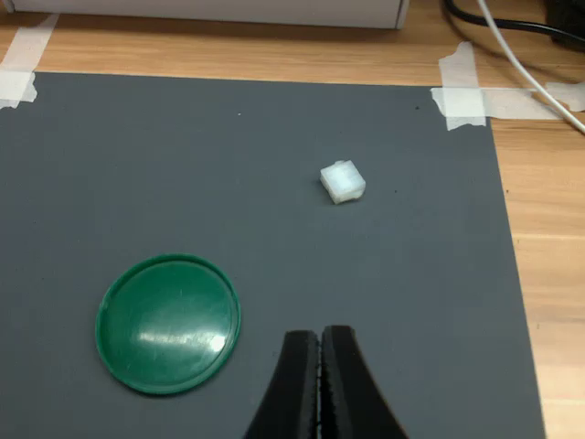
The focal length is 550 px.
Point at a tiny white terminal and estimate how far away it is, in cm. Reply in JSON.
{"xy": [343, 181], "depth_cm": 38.3}
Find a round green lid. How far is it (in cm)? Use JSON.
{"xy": [169, 322], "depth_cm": 33.9}
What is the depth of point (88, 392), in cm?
32.2
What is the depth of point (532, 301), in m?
0.35
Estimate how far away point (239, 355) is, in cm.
33.2
